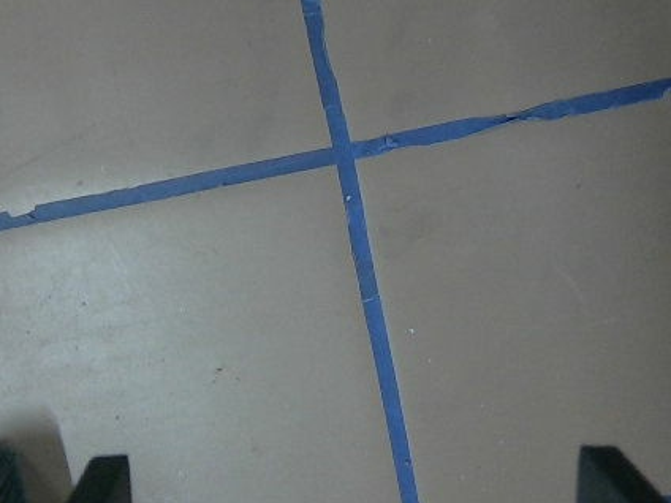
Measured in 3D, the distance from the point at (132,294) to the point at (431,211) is 171 mm.
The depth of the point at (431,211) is 401 mm.
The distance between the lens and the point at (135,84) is 381 mm.
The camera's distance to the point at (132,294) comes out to 407 mm.
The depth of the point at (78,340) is 413 mm.
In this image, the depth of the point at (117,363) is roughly 416 mm.
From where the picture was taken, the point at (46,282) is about 404 mm away.
